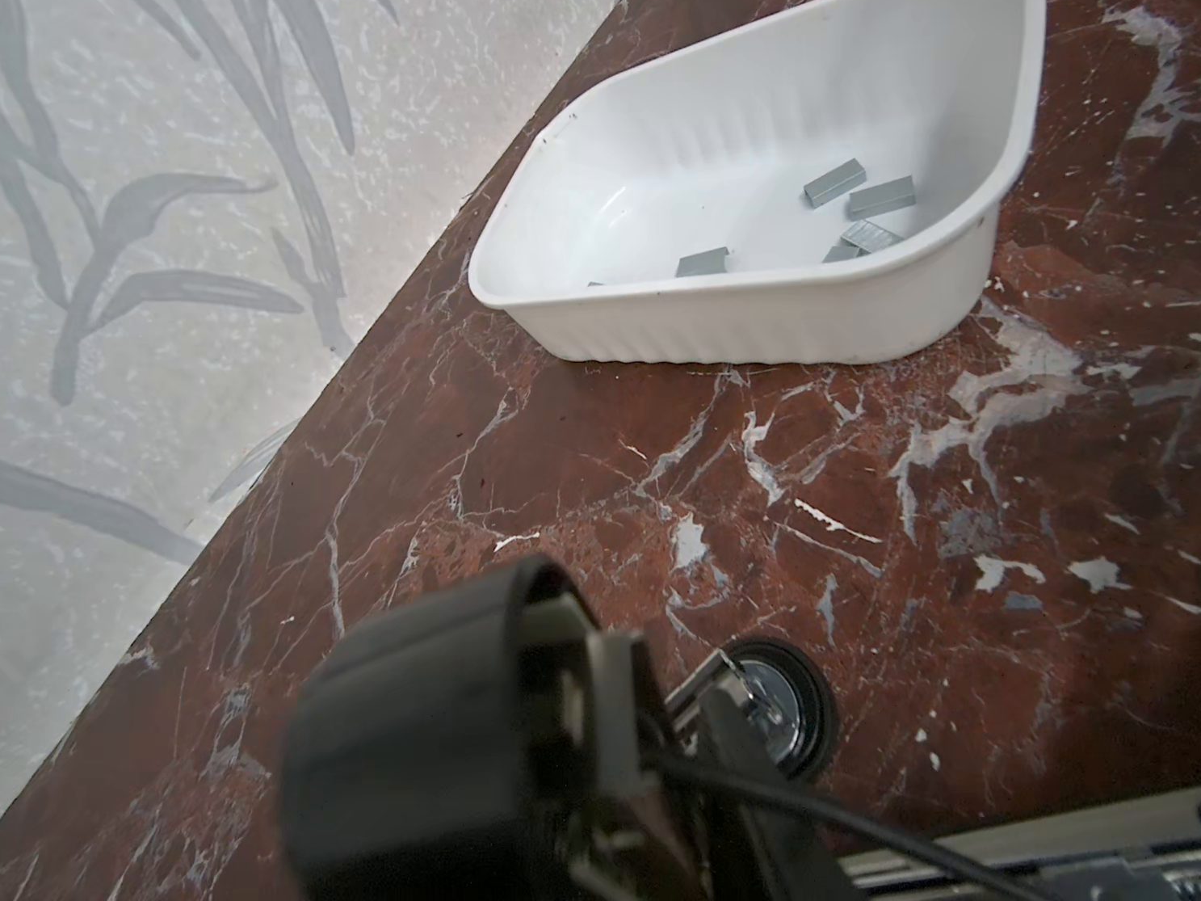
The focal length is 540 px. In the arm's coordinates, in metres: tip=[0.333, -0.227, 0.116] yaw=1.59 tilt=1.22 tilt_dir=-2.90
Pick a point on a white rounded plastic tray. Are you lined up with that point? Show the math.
White rounded plastic tray: pixel (742, 326)
Where the gripper would land, going straight down: (772, 798)
Gap right in the picture ≈ 0.033 m (measured in the arm's xy plane; from this camera angle, the point appears left of the landing spot)
Gap up in the picture ≈ 0.140 m
Picture right, in the arm's axes = (cos(yaw), sin(yaw)) = (cos(1.59), sin(1.59)) = (-0.019, 1.000)
Picture up, in the arm's axes = (-sin(yaw), cos(yaw)) = (-1.000, -0.019)
Move = gap right × picture right + gap up × picture up = 0.033 × (-0.019, 1.000) + 0.140 × (-1.000, -0.019) = (-0.141, 0.030) m
Goal = tip + move = (0.333, -0.227) + (-0.141, 0.030) = (0.192, -0.197) m
Length of the move = √((-0.141)² + 0.030²) = 0.144 m
Lined up (within 0.02 m)? 0.144 ≥ 0.02, so no
